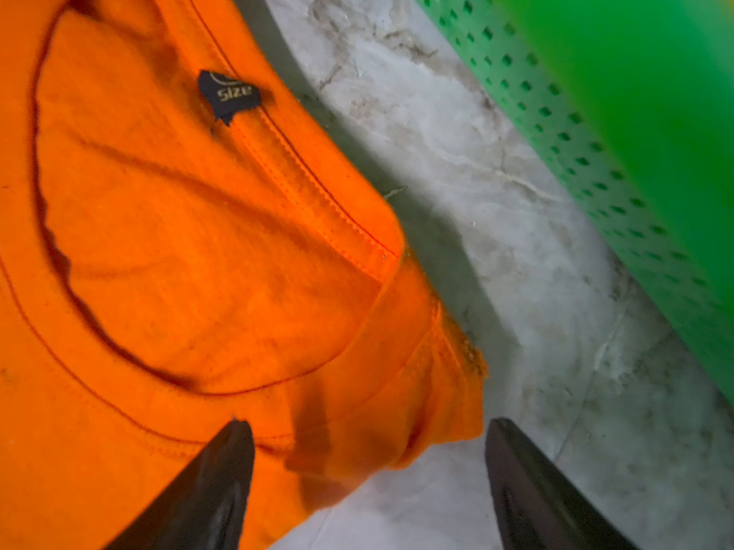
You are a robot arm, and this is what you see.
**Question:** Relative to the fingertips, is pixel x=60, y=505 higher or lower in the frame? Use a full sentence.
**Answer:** Pixel x=60, y=505 is lower in the frame.

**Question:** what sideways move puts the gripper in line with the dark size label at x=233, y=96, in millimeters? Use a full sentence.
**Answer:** The TCP must translate sideways to align with the dark size label at x=233, y=96, by 47 millimeters to the left.

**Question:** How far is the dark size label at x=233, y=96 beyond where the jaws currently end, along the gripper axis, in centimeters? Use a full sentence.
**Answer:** For the fingertips to be even with the dark size label at x=233, y=96, the arm must advance 5.9 centimeters.

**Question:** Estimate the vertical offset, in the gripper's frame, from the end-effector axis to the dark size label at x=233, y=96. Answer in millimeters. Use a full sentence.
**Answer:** The up/down move of the end effector in its own frame that lines it up with the dark size label at x=233, y=96 is 77 millimeters up.

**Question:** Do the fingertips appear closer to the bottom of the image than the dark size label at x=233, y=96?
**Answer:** Yes.

